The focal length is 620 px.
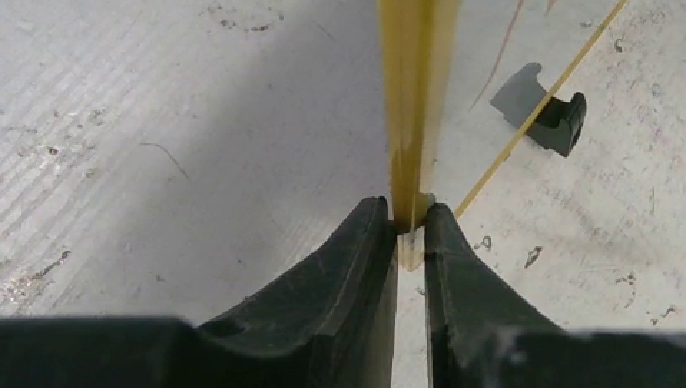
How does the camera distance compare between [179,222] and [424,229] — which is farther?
[179,222]

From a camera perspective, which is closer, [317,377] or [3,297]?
[317,377]

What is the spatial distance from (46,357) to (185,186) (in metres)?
0.177

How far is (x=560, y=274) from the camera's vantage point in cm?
25.6

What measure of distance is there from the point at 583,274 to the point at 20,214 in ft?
0.687

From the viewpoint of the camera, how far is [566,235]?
25.6 centimetres

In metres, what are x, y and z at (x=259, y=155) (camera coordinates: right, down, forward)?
(-0.027, -0.014, 0.216)

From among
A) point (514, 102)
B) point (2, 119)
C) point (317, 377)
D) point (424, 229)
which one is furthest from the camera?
point (514, 102)

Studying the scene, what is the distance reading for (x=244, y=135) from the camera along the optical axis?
214 millimetres

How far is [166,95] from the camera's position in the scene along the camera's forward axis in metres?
0.206

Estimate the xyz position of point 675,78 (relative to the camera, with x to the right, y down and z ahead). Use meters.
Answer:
(0.157, -0.054, 0.271)

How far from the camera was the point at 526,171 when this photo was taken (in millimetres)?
248

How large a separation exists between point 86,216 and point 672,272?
0.245 m

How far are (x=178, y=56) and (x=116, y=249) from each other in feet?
0.209

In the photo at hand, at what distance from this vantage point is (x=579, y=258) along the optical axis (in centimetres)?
25.9

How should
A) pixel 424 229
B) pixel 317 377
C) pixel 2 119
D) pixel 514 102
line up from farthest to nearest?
pixel 514 102
pixel 2 119
pixel 424 229
pixel 317 377

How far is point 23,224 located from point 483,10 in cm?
17.5

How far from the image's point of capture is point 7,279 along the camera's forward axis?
0.196 metres

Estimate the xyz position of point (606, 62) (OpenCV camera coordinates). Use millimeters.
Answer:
(117, -58, 259)

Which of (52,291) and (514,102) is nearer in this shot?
(52,291)

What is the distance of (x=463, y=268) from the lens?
9.9 cm

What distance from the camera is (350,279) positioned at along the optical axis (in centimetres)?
9.6

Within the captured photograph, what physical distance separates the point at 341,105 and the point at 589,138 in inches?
4.43
